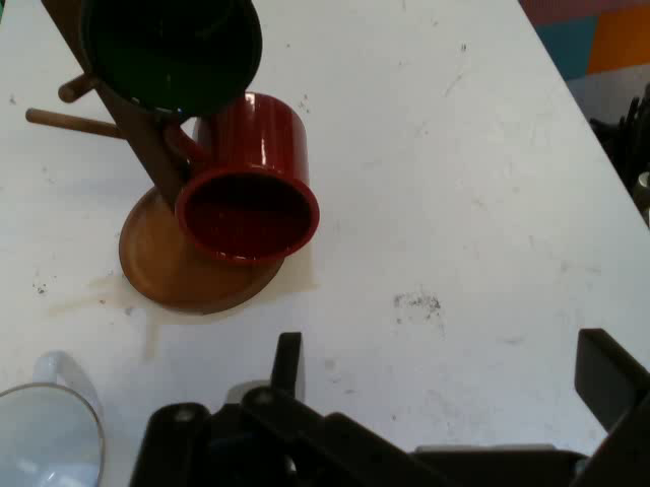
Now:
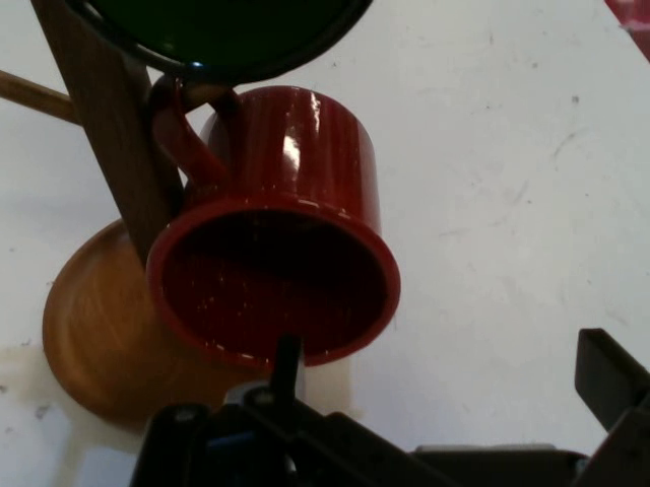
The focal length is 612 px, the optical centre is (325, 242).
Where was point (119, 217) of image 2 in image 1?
[153, 186]
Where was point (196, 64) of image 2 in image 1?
[179, 110]
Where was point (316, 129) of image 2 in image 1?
[258, 118]
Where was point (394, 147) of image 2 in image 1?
[334, 105]
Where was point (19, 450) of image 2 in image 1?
[121, 333]
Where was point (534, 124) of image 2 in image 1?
[433, 72]
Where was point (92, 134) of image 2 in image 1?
[132, 143]
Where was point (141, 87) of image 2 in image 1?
[154, 116]
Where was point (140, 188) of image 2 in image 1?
[164, 169]
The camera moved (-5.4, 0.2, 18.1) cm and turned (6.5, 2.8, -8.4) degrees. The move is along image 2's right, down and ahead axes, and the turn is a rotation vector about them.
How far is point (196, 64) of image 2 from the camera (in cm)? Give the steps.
In image 1: (179, 110)
Lens distortion: small
Without the rotation = (179, 110) rotated by (-6.5, -2.8, 8.4) degrees = (166, 158)
Parallax in y = 158 - 64 = 94 px
Pixels from centre = 158 - 242 = -84 px
Depth = (focal length * move down - pixels from centre * move ahead) / parallax = (612 * 0.2 - (-84) * 18.1) / 94 = (122.4 - (-1520.4)) / 94 = 1642.8 / 94 = 17.5 cm
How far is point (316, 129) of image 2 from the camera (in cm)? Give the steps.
In image 1: (258, 118)
Lens distortion: small
Without the rotation = (258, 118) rotated by (-6.5, -2.8, 8.4) degrees = (243, 178)
Parallax in x = 243 - 316 = -73 px
Pixels from centre = 243 - 325 = -82 px
Depth = (focal length * move right - pixels from centre * move ahead) / parallax = (612 * (-5.4) - (-82) * 18.1) / (-73) = (-3304.8 - (-1484.2)) / (-73) = -1820.6 / (-73) = 24.9 cm
